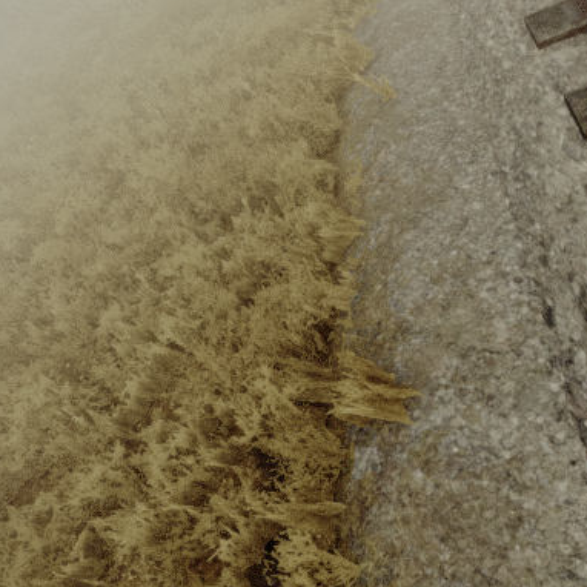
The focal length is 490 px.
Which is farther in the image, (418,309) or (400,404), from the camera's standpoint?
(418,309)

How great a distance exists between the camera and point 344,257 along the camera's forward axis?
4.17 m

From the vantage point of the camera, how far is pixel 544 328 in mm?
2656

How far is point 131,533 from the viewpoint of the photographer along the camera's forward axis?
136 inches

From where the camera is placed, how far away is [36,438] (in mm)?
4447

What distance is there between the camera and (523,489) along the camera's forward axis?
2.26m

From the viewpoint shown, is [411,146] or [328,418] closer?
[328,418]

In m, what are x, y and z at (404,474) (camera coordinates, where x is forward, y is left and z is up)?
(2.66, -0.63, -0.99)

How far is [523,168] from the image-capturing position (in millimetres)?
3293

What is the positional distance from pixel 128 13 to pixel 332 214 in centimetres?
1013

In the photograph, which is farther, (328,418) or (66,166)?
(66,166)

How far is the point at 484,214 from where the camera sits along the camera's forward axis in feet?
10.9

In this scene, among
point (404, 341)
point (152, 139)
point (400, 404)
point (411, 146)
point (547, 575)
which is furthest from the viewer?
point (152, 139)

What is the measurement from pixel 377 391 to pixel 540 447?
2.79ft

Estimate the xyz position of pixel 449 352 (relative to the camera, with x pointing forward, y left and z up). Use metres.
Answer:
(2.85, -0.94, -0.35)

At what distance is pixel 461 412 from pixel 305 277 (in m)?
1.63

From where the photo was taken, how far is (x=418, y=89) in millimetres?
4523

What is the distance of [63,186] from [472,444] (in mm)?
6526

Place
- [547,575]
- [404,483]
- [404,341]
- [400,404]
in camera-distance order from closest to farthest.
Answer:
[547,575] < [404,483] < [400,404] < [404,341]

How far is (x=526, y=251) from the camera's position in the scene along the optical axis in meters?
2.98

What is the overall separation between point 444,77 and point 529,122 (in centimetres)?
130

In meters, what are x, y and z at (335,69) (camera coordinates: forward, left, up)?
(5.52, -0.50, 2.51)

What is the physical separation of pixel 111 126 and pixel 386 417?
6.84m
